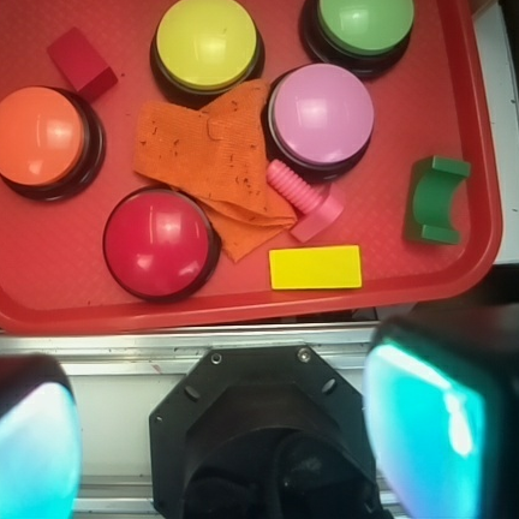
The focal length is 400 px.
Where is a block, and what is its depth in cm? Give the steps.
Pixel: (436, 198)
Edges: (430, 242), (443, 157)
Apparent size = √((443 − 430)² + (242 − 157)²) = 86 px
True size ≈ 6.3 cm
Depth = focal length × true size ÷ apparent size = 400 × 6.3 ÷ 86 = 29.3 cm
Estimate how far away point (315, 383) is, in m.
0.253
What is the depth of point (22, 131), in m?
0.265
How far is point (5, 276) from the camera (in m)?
0.295
